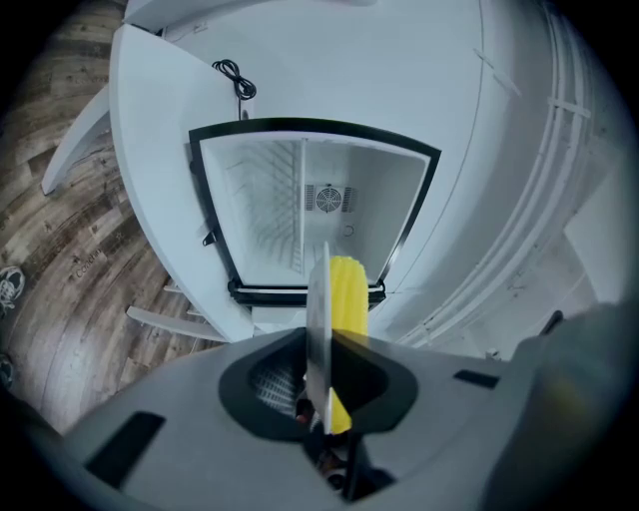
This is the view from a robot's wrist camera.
Q1. Locate the open fridge with one point.
A1. (261, 201)

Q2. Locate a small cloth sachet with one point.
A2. I don't see a small cloth sachet.

